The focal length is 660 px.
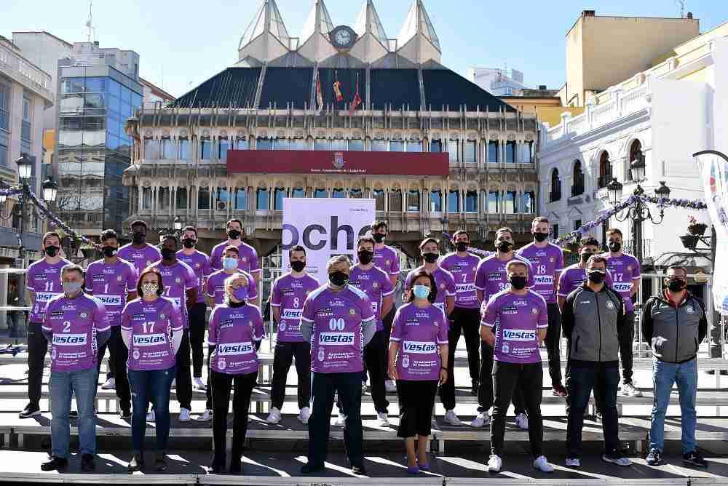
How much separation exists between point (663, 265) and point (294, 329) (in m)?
21.4

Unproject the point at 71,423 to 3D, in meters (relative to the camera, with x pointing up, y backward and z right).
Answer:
(-2.34, -8.57, -3.78)

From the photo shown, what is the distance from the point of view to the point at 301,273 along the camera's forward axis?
8.60 m

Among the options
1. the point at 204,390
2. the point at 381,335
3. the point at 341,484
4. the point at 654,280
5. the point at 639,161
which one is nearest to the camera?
the point at 341,484

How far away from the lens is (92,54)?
204ft

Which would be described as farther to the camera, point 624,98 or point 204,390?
point 624,98

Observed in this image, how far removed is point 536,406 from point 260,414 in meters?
3.86

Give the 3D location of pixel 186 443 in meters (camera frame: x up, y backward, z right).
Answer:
(-2.56, -8.44, -2.27)

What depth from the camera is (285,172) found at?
45031 millimetres

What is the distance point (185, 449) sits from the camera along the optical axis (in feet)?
27.6

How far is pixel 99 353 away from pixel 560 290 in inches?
238

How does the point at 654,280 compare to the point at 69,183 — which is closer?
the point at 654,280

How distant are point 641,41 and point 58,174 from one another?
47992mm

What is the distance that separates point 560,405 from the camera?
32.8ft

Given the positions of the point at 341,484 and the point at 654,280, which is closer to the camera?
the point at 341,484

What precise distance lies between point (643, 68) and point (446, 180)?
17030 mm

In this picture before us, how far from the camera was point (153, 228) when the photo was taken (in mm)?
46000

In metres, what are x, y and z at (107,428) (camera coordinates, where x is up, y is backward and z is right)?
(-2.36, -8.39, -3.25)

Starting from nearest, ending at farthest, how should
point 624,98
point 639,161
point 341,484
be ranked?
1. point 341,484
2. point 639,161
3. point 624,98

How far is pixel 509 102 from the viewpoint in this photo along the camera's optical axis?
59.0 meters

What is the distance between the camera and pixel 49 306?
24.8 feet

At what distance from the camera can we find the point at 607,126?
35.9m

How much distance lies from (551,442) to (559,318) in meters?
1.81
